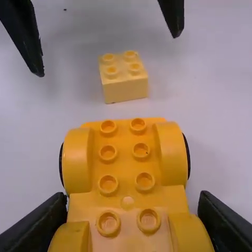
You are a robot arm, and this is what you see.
How far is it from the fingertips to the pale yellow block @ (125, 90)?
A) 0.081m B) 0.145m
-> A
